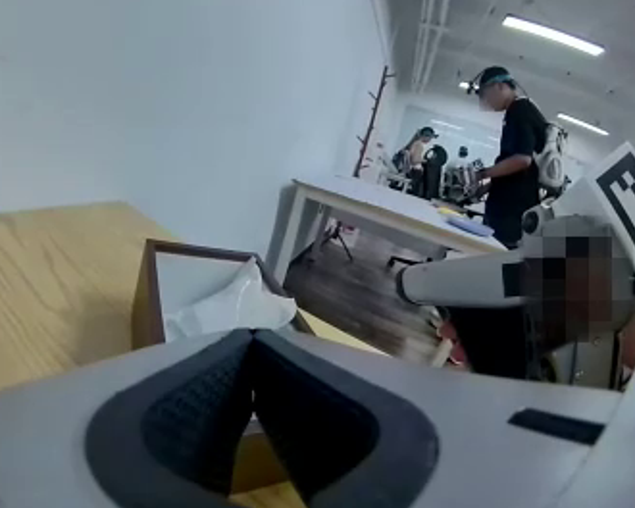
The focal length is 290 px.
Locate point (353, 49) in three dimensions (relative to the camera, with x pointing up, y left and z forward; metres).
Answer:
(1.262, -0.281, 1.561)

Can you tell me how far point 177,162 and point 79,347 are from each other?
20.52 inches

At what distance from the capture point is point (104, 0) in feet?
0.860

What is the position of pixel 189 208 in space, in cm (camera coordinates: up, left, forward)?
(11.7, 34.9, 73.6)

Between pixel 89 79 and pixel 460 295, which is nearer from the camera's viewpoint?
pixel 460 295

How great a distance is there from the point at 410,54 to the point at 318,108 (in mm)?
3227

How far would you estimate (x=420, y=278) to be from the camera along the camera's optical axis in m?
0.188

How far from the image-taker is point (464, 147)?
4.136 meters

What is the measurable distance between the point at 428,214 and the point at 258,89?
1055 millimetres

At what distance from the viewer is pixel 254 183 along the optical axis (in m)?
1.048

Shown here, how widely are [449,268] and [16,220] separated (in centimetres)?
52.5

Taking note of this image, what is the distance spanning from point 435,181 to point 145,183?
7.353 ft

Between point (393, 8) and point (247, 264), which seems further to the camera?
point (393, 8)

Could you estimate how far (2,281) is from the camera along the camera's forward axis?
203 millimetres

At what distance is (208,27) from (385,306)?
6.715 feet

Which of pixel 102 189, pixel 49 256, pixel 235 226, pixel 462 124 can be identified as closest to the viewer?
pixel 49 256

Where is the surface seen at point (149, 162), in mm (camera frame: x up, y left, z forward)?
(188, 357, 527)

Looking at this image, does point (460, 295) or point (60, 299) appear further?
point (60, 299)

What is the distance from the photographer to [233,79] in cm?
67.1

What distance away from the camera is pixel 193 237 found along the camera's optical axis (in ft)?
2.666

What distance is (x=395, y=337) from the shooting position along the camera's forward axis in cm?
187.9

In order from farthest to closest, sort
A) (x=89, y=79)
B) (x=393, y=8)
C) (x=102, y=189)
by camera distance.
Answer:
(x=393, y=8) → (x=102, y=189) → (x=89, y=79)

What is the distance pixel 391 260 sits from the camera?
2964mm
